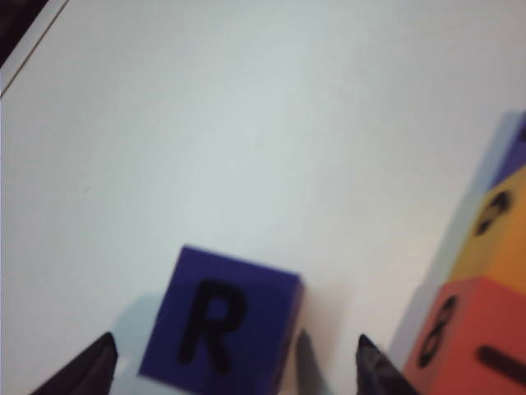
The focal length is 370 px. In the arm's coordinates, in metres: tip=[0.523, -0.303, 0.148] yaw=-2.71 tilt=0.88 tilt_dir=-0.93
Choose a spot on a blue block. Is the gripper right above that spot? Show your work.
Blue block: at (222, 333)
Going straight down, the gripper lands at: (273, 344)
Gap right in the picture ≈ -0.019 m
Gap up in the picture ≈ 0.003 m
Picture right, in the arm's axes = (cos(yaw), sin(yaw)) = (cos(-2.71), sin(-2.71)) = (-0.908, -0.418)
Picture up, in the arm's axes = (-sin(yaw), cos(yaw)) = (0.418, -0.908)
Move = gap right × picture right + gap up × picture up = -0.019 × (-0.908, -0.418) + 0.003 × (0.418, -0.908) = (0.019, 0.005) m
Target = tip + move = (0.523, -0.303) + (0.019, 0.005) = (0.542, -0.298) m
Distance to move = √(0.019² + 0.005²) = 0.01965 m
Lined up (within 0.02 m)? 0.01965 < 0.02, so yes
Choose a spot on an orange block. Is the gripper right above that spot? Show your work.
Orange block: at (468, 351)
Going straight down, the gripper lands at: (273, 344)
Gap right in the picture ≈ 0.066 m
Gap up in the picture ≈ -0.001 m
Picture right, in the arm's axes = (cos(yaw), sin(yaw)) = (cos(-2.71), sin(-2.71)) = (-0.908, -0.418)
Picture up, in the arm's axes = (-sin(yaw), cos(yaw)) = (0.418, -0.908)
Move = gap right × picture right + gap up × picture up = 0.066 × (-0.908, -0.418) + (-0.001) × (0.418, -0.908) = (-0.060, -0.027) m
Target = tip + move = (0.523, -0.303) + (-0.060, -0.027) = (0.463, -0.330) m
Distance to move = √((-0.060)² + (-0.027)²) = 0.066 m
Lined up (within 0.02 m)? 0.066 ≥ 0.02, so no
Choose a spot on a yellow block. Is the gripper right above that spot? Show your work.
Yellow block: at (494, 251)
Going straight down, the gripper lands at: (273, 344)
Gap right in the picture ≈ 0.079 m
Gap up in the picture ≈ 0.034 m
Picture right, in the arm's axes = (cos(yaw), sin(yaw)) = (cos(-2.71), sin(-2.71)) = (-0.908, -0.418)
Picture up, in the arm's axes = (-sin(yaw), cos(yaw)) = (0.418, -0.908)
Move = gap right × picture right + gap up × picture up = 0.079 × (-0.908, -0.418) + 0.034 × (0.418, -0.908) = (-0.058, -0.064) m
Target = tip + move = (0.523, -0.303) + (-0.058, -0.064) = (0.465, -0.367) m
Distance to move = √((-0.058)² + (-0.064)²) = 0.086 m
Lined up (within 0.02 m)? 0.086 ≥ 0.02, so no
